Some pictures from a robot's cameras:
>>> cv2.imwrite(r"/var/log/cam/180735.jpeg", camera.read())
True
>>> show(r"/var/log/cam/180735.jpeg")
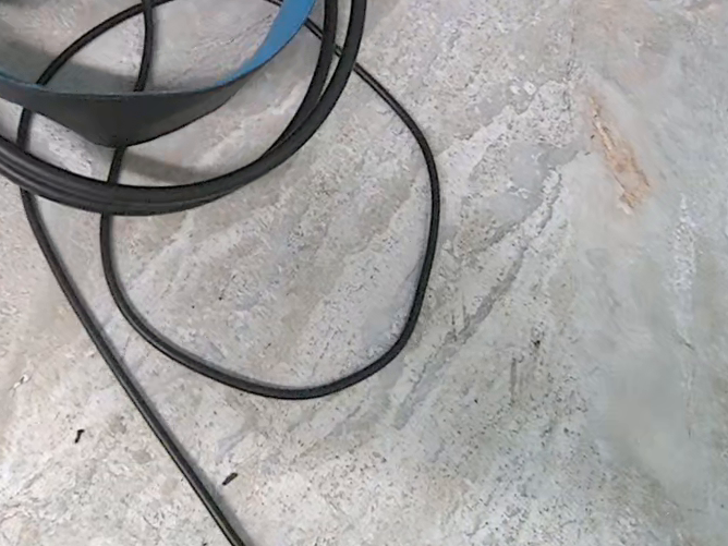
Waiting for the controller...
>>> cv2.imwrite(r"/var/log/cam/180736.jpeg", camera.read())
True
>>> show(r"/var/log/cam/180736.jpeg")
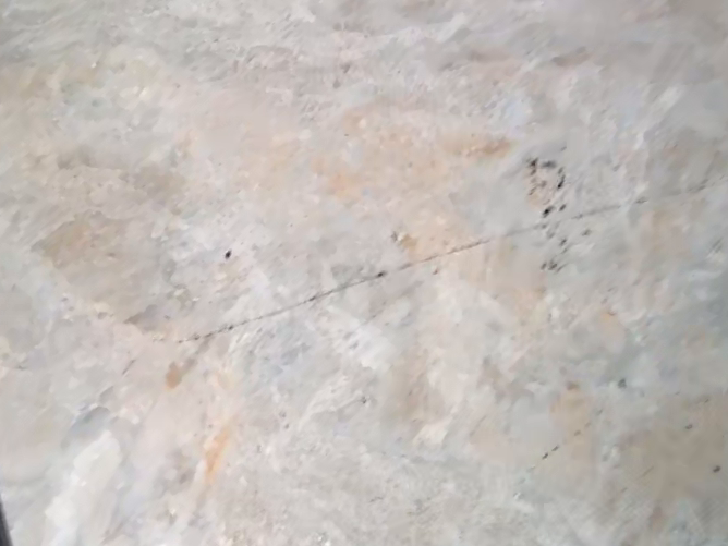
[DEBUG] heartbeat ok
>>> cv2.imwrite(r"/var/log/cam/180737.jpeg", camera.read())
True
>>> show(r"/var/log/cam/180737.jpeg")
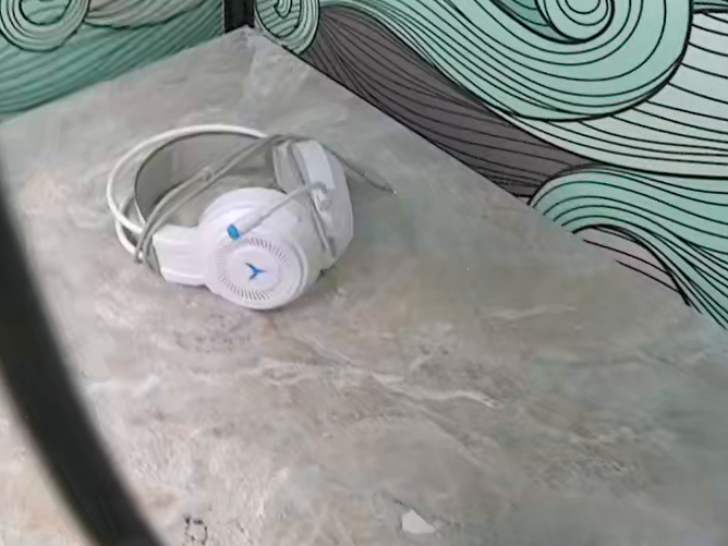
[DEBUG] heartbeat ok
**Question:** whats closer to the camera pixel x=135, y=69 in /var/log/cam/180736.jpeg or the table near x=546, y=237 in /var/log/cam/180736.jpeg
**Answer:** table near x=546, y=237 in /var/log/cam/180736.jpeg

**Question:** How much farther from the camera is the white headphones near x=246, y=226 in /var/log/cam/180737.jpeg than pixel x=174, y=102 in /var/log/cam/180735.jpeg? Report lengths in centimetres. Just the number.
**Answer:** 26.3

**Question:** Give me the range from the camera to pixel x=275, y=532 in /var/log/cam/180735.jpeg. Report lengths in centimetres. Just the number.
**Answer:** 26.8

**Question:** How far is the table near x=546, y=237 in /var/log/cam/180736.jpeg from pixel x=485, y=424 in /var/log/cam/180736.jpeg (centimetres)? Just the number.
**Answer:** 8.4

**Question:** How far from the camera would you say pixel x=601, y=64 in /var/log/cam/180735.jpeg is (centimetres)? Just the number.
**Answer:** 36.7

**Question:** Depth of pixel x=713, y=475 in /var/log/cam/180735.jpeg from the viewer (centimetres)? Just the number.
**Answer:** 33.1

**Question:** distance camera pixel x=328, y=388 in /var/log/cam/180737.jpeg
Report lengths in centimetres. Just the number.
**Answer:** 55.4

